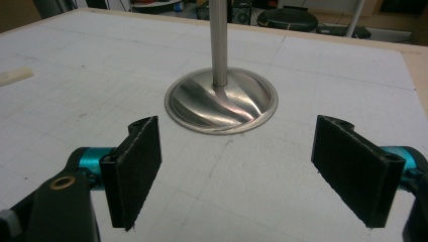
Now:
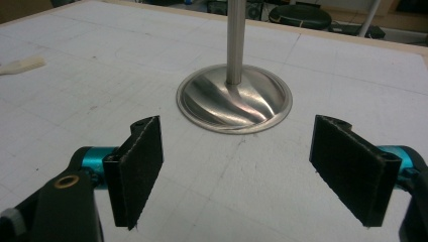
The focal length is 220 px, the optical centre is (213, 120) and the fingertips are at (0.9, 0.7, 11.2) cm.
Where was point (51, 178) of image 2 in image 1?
[46, 180]
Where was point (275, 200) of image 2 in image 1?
[262, 196]
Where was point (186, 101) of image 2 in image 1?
[174, 105]
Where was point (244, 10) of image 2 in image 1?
[226, 14]
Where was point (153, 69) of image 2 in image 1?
[142, 75]
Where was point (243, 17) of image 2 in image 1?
[226, 21]
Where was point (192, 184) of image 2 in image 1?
[181, 184]
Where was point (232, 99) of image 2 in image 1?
[220, 100]
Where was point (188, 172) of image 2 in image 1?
[177, 173]
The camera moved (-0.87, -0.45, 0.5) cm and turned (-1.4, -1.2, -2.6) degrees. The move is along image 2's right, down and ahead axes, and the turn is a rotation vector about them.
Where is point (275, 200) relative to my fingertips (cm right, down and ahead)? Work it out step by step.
Match in image 1: (262, 196)
Lens distortion: small
Without the rotation = (262, 196) rotated by (1.4, 1.2, 2.6) degrees = (263, 193)
Parallax in x = 263 − 275 = -12 px
Pixels from centre = 263 − 213 = 50 px
Depth = (focal length × move right − pixels from centre × move ahead) / parallax = (220 × (-0.87) − 50 × 0.5) / (-12) = (-191.4 − 25) / (-12) = -216.4 / (-12) = 18.0 cm
Right of the camera = (x − centre x) × depth / focal length = (275 − 213) × 18.0 / 220 = 5.1 cm
Down from the camera = (y − centre y) × depth / focal length = (200 − 120) × 18.0 / 220 = 6.5 cm
Offset = (right, down, depth) − fingertips = (5.1, 6.5, 18.0) − (0.9, 0.7, 11.2) = (4.2, 5.8, 6.8) cm
Is that point where the fingertips would close? no
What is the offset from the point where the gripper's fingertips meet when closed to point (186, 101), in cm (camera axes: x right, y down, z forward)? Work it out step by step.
Match in image 1: (174, 105)
Lens distortion: small
Without the rotation = (174, 105) rotated by (1.4, 1.2, 2.6) degrees = (179, 98)
Parallax in x = 179 − 186 = -7 px, too small to triangulate
Depth ≈ 27.0 cm
Right of the camera = (x − centre x) × depth / focal length = (186 − 213) × 27.0 / 220 = -3.3 cm
Down from the camera = (y − centre y) × depth / focal length = (101 − 120) × 27.0 / 220 = -2.3 cm
Offset = (right, down, depth) − fingertips = (-3.3, -2.3, 27.0) − (0.9, 0.7, 11.2) = (-4.2, -3.0, 15.8) cm
Is that point where the fingertips would close? no
